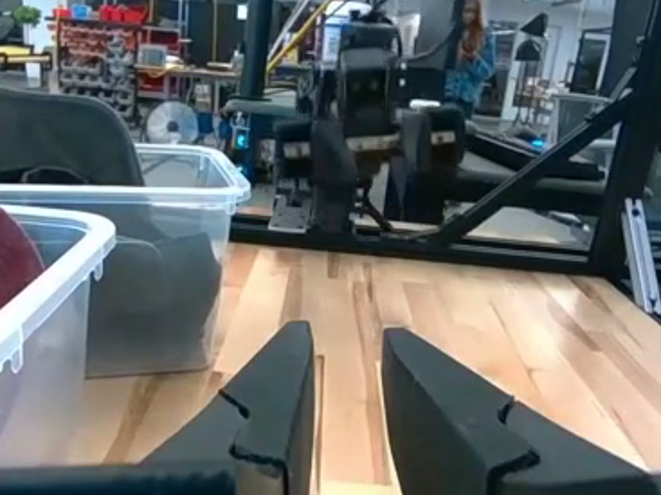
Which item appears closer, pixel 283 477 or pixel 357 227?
pixel 283 477

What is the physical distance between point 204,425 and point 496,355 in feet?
1.45

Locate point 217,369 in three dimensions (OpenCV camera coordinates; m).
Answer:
(-0.081, 0.087, 0.410)

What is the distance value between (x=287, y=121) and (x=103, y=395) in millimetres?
333

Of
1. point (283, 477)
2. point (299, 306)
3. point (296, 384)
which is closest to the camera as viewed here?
point (283, 477)

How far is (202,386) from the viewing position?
15.43 inches

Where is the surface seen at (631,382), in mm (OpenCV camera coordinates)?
(234, 106, 464)

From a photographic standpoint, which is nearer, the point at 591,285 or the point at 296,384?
the point at 296,384

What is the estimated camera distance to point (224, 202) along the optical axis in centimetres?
41.7

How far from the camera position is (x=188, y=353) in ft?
1.38

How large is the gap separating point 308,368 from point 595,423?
0.38m

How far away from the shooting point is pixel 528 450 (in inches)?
2.51

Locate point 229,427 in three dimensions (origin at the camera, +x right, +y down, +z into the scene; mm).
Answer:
(-12, 21, 67)

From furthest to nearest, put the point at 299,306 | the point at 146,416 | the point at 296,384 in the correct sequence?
the point at 299,306 > the point at 146,416 > the point at 296,384

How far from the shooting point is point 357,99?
1.854 feet

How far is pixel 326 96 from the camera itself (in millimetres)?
574

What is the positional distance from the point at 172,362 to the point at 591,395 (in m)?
0.31

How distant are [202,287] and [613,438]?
308 millimetres

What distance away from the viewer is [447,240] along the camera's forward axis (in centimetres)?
67.7

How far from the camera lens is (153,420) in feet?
1.15

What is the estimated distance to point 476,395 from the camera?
0.256 ft

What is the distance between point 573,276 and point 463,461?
65.5 centimetres
